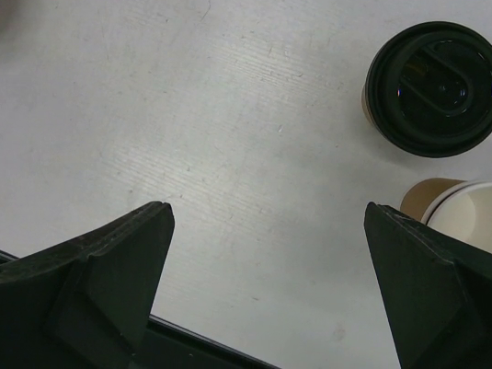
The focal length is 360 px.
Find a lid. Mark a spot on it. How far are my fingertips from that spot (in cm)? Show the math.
Where the fingertips would meet: at (261, 192), depth ~ 14.9 cm
Lid: at (437, 83), depth ~ 22.5 cm
Ahead = object depth - fingertip depth = 22.5 - 14.9 = 7.6 cm
Right of the fingertips ~ 10.9 cm
Down from the fingertips ~ -5.9 cm
Straight-line distance = sqrt(ahead**2 + right**2 + down**2) = sqrt(7.6**2 + 10.9**2 + (-5.9)**2) = 14.5 cm
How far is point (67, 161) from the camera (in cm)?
34.6
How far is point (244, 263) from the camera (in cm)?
34.5
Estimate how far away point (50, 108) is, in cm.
34.3
